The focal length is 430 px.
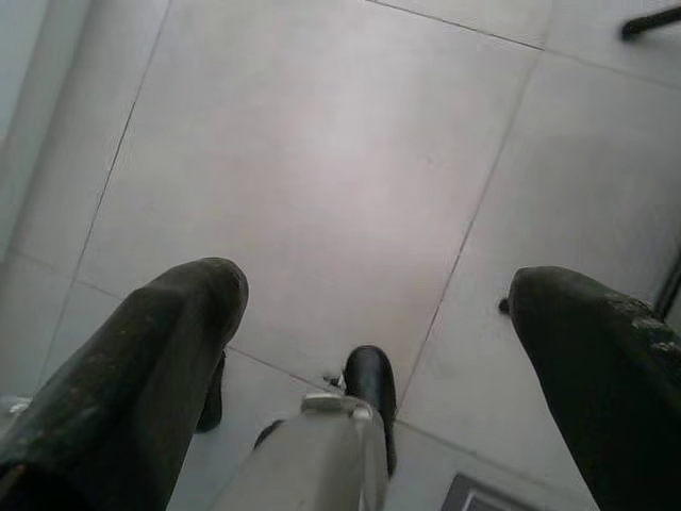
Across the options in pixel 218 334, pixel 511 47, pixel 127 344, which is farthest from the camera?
pixel 511 47

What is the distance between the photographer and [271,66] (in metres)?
0.634

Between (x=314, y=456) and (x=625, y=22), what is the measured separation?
0.696m

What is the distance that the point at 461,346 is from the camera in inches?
24.42

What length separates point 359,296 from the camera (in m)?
0.630

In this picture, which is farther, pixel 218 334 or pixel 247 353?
pixel 247 353

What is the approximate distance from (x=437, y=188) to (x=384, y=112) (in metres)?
0.135

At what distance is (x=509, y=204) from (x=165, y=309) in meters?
0.607

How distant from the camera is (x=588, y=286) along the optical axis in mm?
79

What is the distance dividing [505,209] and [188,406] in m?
0.601

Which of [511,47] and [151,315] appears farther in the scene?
[511,47]

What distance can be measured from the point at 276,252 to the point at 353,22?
353 mm

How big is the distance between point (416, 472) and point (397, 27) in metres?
0.647

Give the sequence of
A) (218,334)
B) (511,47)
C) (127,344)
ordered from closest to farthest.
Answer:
(127,344) < (218,334) < (511,47)

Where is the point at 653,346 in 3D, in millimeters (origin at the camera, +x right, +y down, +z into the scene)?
(46, 14, 63)

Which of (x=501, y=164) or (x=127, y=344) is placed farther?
(x=501, y=164)

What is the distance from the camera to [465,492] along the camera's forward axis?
62.0cm

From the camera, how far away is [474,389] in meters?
0.620

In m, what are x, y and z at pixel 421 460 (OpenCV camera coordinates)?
(0.118, 0.307, 0.628)

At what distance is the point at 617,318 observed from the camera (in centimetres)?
6.9

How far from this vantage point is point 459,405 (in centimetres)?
62.2

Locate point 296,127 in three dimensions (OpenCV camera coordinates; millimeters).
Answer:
(-65, -181, 633)

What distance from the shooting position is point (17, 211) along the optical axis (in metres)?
0.682
